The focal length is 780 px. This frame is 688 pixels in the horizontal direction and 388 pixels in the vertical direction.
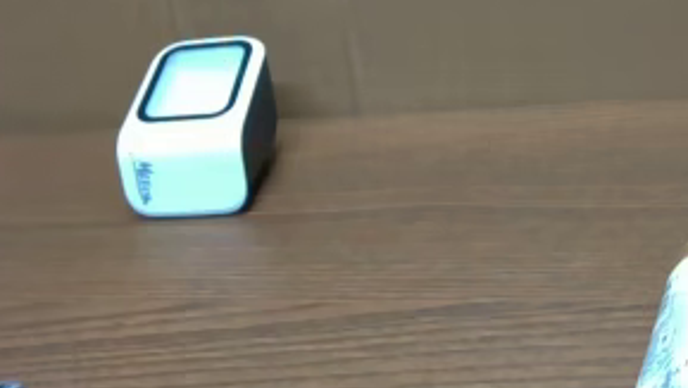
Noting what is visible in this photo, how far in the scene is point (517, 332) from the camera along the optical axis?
1.266 ft

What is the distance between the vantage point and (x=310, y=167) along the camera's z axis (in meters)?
0.59

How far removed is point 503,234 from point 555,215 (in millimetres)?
38

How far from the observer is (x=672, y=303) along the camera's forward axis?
12.56 inches

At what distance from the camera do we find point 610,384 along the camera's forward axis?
0.34 m

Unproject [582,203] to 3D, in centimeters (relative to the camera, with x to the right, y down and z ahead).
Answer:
(15.1, 0.6, 47.9)

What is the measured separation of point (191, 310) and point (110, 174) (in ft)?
0.73

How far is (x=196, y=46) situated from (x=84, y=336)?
0.24 meters

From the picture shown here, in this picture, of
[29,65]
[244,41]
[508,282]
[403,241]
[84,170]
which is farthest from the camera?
[29,65]

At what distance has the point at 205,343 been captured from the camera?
42.3 cm

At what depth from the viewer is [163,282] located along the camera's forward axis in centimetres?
48.2

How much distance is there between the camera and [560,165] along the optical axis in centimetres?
52.7

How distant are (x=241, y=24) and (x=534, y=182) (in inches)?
11.24

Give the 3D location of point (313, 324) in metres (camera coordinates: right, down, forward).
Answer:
(-0.015, 0.069, 0.421)

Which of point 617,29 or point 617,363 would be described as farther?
point 617,29

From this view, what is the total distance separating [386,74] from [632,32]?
7.82 inches

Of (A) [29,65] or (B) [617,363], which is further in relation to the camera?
(A) [29,65]

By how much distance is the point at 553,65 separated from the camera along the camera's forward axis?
599 mm

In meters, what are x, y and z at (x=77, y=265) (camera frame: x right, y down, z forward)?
(-0.170, 0.045, 0.516)

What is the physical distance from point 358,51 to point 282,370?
1.045 feet

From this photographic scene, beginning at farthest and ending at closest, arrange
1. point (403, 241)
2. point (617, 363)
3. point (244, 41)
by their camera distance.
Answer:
point (244, 41)
point (403, 241)
point (617, 363)

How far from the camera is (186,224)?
21.26 inches

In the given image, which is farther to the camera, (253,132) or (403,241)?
(253,132)
